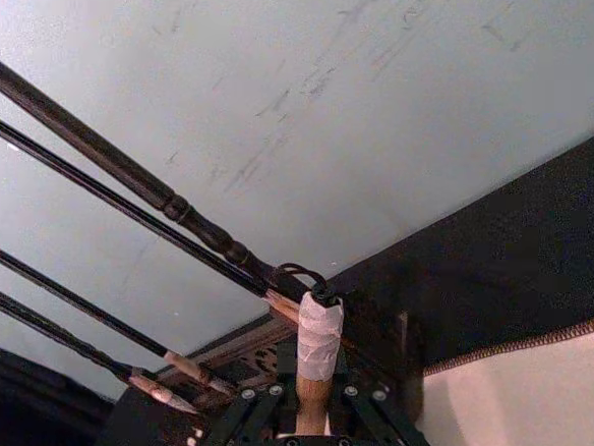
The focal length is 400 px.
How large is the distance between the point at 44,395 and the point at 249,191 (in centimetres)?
85.1

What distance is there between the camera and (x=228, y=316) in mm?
590

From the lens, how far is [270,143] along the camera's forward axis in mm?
364

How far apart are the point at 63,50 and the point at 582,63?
1.310 ft

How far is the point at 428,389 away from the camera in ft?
0.878

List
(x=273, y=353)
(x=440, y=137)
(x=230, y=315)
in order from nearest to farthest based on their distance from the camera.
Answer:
(x=273, y=353) → (x=440, y=137) → (x=230, y=315)

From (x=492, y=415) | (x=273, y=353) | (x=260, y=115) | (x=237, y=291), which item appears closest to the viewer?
(x=492, y=415)

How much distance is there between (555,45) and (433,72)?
0.076 metres

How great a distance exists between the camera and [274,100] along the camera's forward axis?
33.4 cm

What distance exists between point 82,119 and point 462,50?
0.343 metres

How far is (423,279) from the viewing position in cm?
33.9

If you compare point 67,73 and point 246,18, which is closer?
point 246,18

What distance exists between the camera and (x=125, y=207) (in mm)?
197

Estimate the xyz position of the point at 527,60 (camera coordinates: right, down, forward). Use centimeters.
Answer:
(15.7, -11.1, 27.4)

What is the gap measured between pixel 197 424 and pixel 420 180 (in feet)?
1.087

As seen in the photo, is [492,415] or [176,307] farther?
[176,307]

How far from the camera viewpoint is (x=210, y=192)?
423 mm

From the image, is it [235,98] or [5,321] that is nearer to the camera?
[235,98]

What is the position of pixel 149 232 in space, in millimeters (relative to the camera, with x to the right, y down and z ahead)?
(-183, 12, 492)

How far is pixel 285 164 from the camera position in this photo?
0.377 meters

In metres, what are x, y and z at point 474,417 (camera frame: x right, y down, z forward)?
(0.103, 0.113, 0.230)

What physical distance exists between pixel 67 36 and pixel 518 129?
37.1cm

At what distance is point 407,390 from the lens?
0.259 m
